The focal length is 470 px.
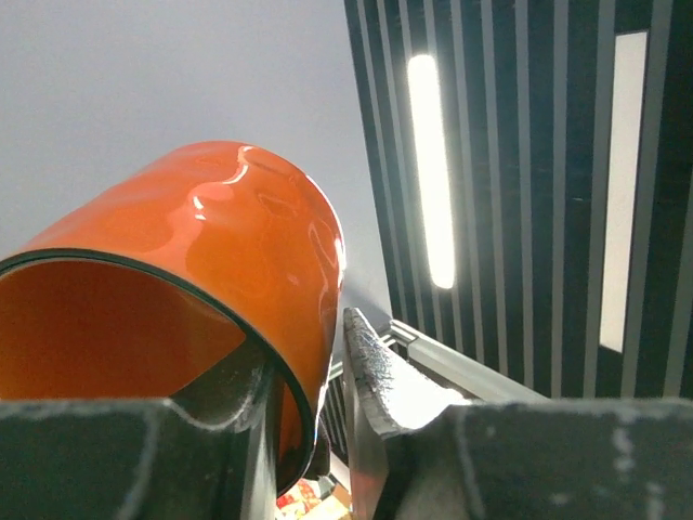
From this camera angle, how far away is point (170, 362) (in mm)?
170

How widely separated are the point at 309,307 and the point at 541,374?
99.46 inches

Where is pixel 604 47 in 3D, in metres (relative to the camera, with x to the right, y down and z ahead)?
(0.888, -0.734, 1.637)

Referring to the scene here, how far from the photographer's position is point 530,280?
2251mm

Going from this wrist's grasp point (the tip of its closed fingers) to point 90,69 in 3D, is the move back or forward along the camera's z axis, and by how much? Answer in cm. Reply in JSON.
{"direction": "forward", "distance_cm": 44.7}

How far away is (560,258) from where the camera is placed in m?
2.070

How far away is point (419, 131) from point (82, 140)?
1.971 metres

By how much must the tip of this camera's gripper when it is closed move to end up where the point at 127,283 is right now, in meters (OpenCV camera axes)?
(-0.071, -0.010, 0.016)

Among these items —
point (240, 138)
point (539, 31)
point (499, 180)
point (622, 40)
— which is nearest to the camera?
point (240, 138)

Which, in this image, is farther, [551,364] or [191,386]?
[551,364]

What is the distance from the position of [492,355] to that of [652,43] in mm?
1651

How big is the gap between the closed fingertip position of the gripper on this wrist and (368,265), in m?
0.835

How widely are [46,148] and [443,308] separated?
2502 mm

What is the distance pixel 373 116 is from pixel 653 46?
5.086 feet

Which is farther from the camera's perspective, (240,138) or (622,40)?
(622,40)

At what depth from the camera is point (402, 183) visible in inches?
108.79

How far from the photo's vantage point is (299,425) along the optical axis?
12.2 cm

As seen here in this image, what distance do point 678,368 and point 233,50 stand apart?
78.83 inches

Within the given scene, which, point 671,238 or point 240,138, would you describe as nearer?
point 240,138

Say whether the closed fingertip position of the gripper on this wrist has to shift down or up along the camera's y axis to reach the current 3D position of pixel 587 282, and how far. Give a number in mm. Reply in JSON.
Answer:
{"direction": "down", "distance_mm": 76}

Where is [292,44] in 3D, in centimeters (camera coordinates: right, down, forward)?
(-8.9, -35.2, 75.7)

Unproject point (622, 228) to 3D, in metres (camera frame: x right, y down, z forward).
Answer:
(1.038, -0.121, 1.796)

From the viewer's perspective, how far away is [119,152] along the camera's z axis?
0.642m

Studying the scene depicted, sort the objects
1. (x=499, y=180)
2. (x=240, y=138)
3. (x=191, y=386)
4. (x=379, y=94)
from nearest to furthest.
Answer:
(x=191, y=386) < (x=240, y=138) < (x=499, y=180) < (x=379, y=94)

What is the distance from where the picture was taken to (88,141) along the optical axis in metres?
0.615

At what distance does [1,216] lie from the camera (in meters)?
0.577

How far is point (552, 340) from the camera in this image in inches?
89.75
